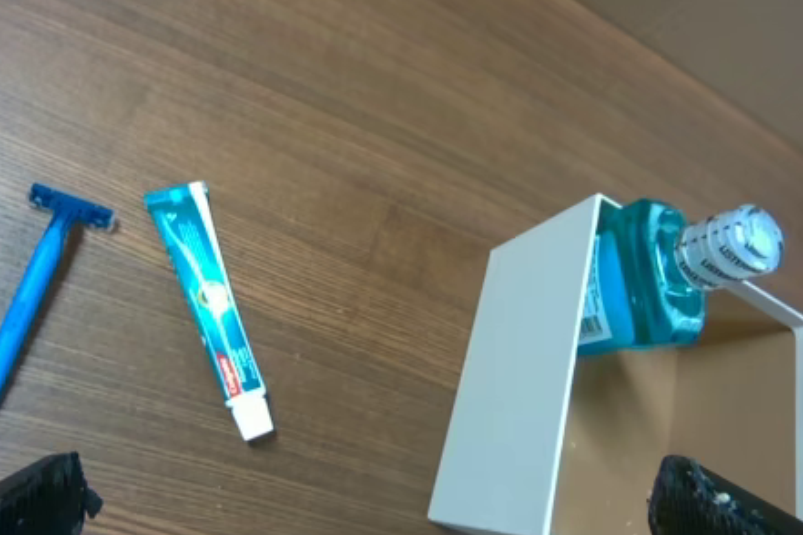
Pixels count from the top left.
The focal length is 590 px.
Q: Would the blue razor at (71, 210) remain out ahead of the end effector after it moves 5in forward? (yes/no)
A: yes
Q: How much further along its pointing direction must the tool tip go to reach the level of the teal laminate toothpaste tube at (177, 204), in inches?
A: approximately 9.3in
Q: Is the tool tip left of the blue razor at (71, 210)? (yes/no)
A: no
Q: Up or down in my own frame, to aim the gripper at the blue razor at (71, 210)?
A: down
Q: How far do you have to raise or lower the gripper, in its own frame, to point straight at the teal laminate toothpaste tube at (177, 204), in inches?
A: down by 1.4in
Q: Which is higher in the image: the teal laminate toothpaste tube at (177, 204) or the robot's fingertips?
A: the teal laminate toothpaste tube at (177, 204)
